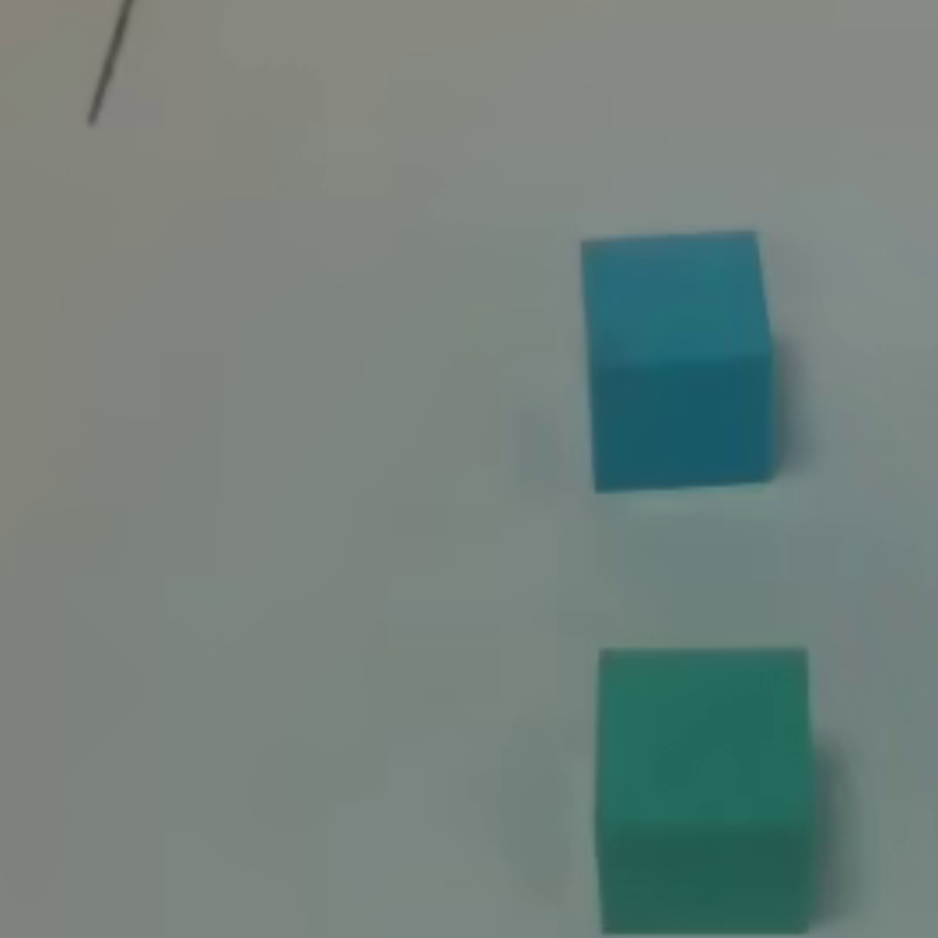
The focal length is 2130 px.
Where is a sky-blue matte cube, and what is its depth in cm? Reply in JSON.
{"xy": [680, 365], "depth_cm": 45.7}
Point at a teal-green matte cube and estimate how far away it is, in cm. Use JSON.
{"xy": [708, 792], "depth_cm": 38.9}
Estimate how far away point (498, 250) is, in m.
0.54
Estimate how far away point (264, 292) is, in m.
0.53
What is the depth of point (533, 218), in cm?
54.6
